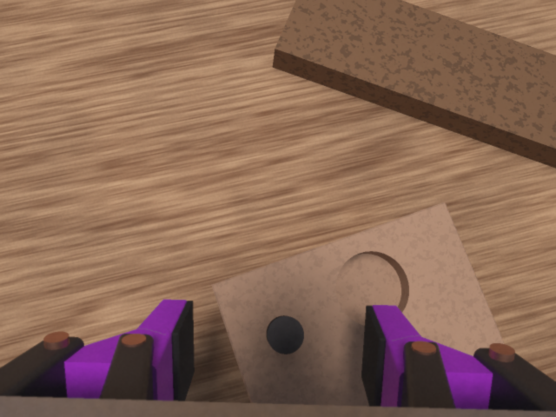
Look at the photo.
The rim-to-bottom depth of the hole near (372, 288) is 0.3 inches.
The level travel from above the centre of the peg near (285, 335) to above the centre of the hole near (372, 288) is 1.2 inches.
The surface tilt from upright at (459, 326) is 90°.
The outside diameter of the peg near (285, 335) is 0.4 inches.
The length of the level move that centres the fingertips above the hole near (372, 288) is 1.3 inches.
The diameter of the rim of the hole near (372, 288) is 0.9 inches.
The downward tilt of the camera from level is 78°.
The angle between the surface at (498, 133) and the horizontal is 89°.
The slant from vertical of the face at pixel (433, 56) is 73°.
